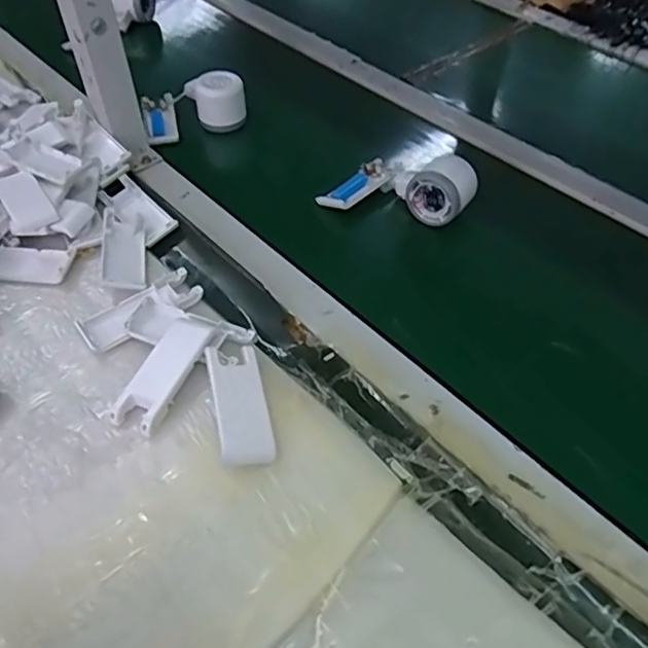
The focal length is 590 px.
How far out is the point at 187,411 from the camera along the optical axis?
1.472ft

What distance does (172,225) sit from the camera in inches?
22.80

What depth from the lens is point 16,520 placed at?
1.304 ft

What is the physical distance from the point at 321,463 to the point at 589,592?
0.625ft

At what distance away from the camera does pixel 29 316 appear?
512 millimetres

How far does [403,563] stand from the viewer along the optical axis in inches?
15.04

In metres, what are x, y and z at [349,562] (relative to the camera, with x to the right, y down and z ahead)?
(0.016, 0.153, 0.381)

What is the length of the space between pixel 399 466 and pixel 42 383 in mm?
286

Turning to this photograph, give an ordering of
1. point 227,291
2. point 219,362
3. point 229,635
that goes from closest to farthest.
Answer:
point 229,635
point 219,362
point 227,291

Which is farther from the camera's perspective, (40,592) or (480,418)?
(480,418)

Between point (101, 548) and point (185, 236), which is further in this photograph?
point (185, 236)

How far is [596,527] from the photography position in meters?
0.402

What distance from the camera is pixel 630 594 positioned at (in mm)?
372

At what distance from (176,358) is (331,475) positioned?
0.506 feet

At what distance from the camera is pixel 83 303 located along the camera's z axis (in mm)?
516

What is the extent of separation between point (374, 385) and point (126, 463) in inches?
7.78

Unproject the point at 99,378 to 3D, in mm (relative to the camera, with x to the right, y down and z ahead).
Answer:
(-179, 43, 470)

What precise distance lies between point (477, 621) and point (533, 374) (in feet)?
0.677

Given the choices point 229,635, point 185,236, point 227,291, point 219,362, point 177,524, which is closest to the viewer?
point 229,635

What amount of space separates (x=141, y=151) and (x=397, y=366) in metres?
0.393

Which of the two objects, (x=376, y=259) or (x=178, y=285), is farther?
(x=376, y=259)

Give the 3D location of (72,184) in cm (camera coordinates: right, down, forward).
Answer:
(-25.4, -14.1, 59.7)

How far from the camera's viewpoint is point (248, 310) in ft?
1.713
